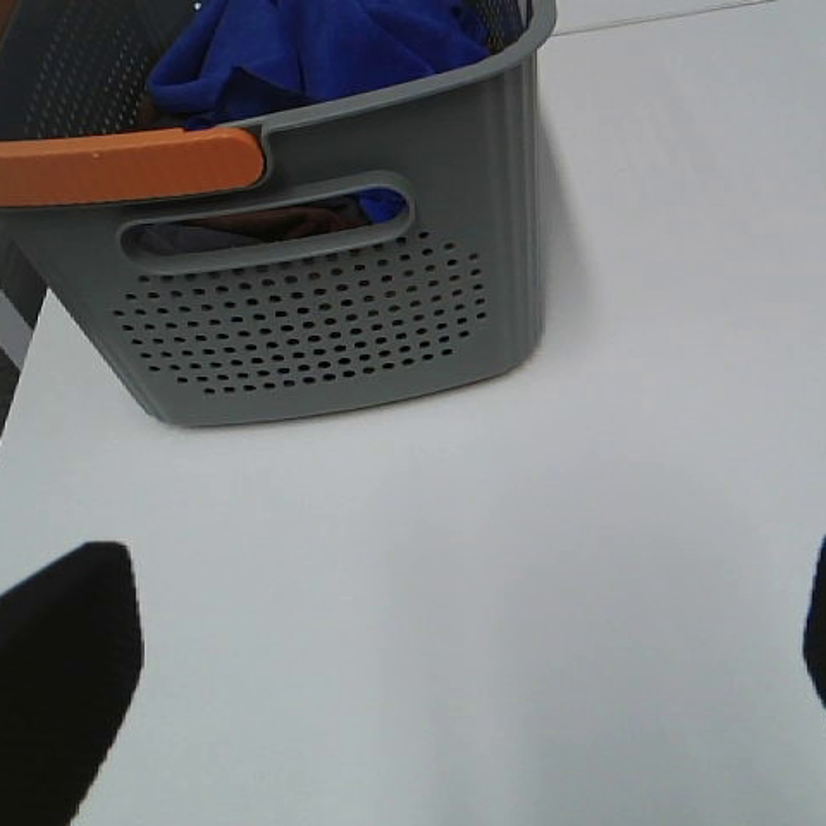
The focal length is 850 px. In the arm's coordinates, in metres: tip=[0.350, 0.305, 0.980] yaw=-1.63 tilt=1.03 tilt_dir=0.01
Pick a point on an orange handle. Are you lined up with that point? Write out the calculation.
Orange handle: pixel (90, 164)
Going straight down, the gripper lands: below the image
Gap right in the image ≈ -0.147 m
Gap up in the image ≈ 0.204 m
Image right, in the arm's axes = (cos(yaw), sin(yaw)) = (cos(-1.63), sin(-1.63)) = (-0.059, -0.998)
Image up, in the arm's axes = (-sin(yaw), cos(yaw)) = (0.998, -0.059)
Move = gap right × image right + gap up × image up = -0.147 × (-0.059, -0.998) + 0.204 × (0.998, -0.059) = (0.212, 0.135) m
Target = tip + move = (0.350, 0.305) + (0.212, 0.135) = (0.562, 0.440) m
Length of the move = √(0.212² + 0.135²) = 0.251 m
Lined up (within 0.02 m)? 0.251 ≥ 0.02, so no
